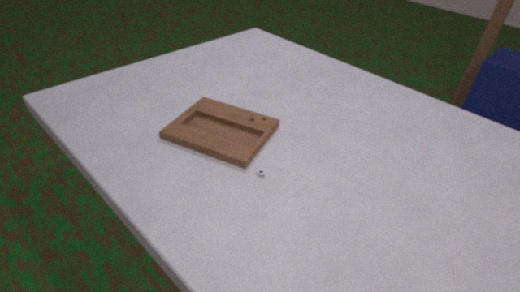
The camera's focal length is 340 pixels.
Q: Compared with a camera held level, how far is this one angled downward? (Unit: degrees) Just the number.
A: 38
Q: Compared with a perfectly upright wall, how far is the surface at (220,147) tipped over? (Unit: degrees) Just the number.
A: 90
